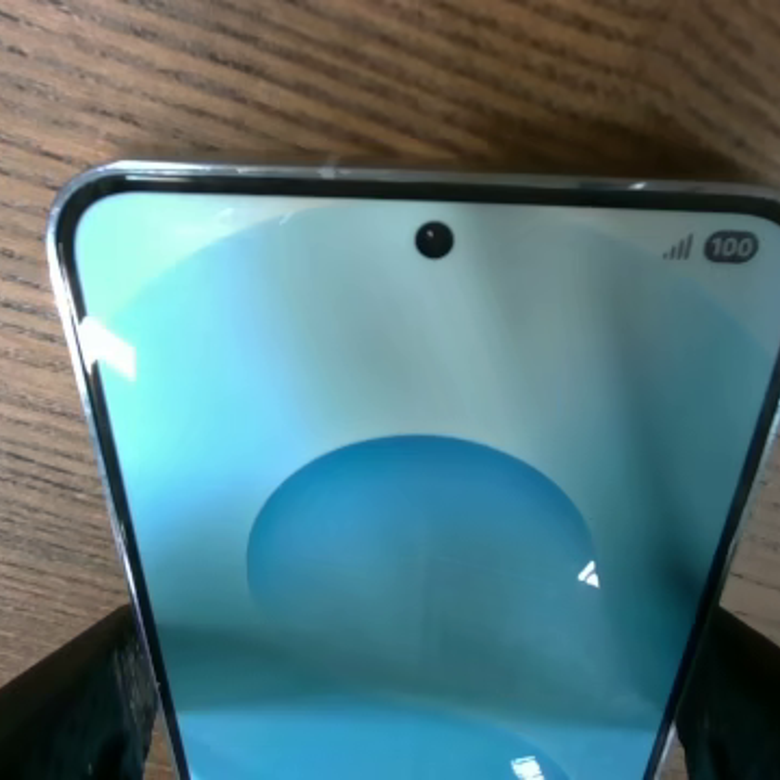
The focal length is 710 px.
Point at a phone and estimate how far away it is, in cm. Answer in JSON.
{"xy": [434, 375], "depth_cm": 6.5}
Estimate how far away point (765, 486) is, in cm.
8.5
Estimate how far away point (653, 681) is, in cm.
8.5
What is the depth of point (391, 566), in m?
0.076
